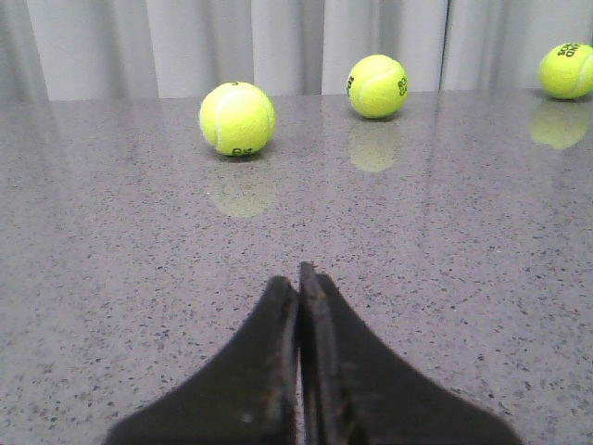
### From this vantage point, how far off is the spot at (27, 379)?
Estimated at 7.7 inches.

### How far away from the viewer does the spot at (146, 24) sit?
It's about 24.1 inches away.

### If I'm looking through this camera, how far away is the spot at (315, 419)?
Close to 3.5 inches.

